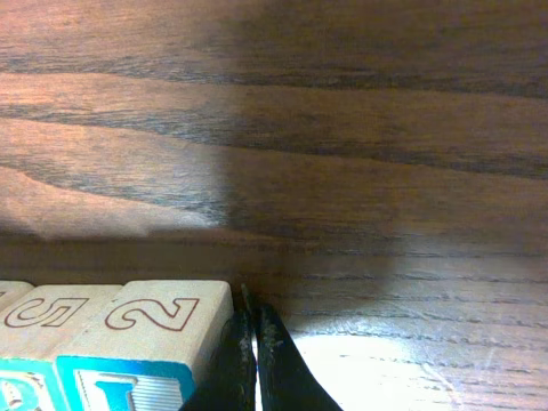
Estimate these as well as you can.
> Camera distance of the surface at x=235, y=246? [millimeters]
91
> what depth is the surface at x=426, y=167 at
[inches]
3.1
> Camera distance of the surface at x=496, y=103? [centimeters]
7.4
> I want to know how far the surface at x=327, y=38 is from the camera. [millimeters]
74
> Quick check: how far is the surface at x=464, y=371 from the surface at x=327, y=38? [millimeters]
83
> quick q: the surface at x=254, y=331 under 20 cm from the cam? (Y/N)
Y
